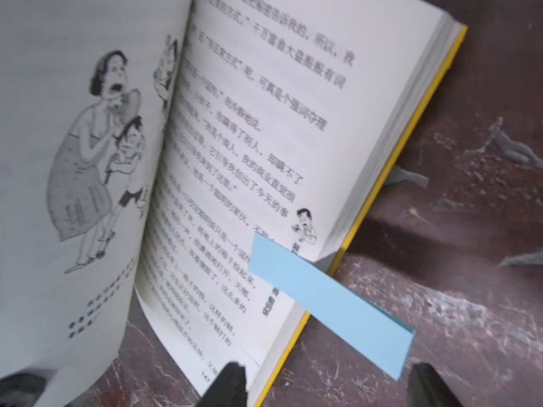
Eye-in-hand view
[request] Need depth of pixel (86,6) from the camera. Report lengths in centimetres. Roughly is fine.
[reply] 10
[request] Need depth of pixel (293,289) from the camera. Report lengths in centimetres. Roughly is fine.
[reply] 14
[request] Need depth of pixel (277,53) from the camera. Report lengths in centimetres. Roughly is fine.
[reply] 12
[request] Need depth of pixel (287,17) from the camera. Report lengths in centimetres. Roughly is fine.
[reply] 12
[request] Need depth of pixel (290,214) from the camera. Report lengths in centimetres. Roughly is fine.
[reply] 14
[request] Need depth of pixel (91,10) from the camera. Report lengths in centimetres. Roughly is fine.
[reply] 10
